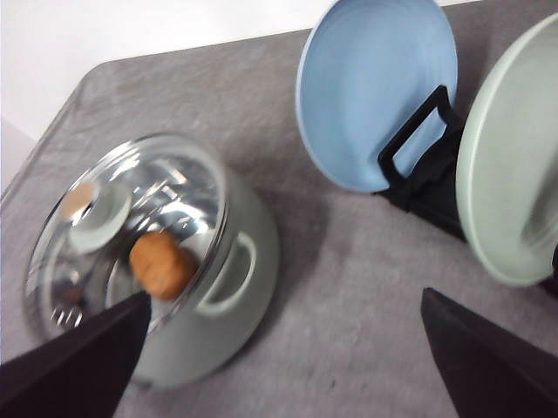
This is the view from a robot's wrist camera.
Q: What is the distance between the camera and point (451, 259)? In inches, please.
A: 15.2 in.
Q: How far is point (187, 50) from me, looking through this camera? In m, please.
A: 0.803 m.
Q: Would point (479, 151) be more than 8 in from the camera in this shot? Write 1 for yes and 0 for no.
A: 1
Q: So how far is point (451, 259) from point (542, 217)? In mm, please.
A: 86 mm.
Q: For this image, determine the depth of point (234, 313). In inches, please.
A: 14.1 in.
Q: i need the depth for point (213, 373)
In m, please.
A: 0.425 m.
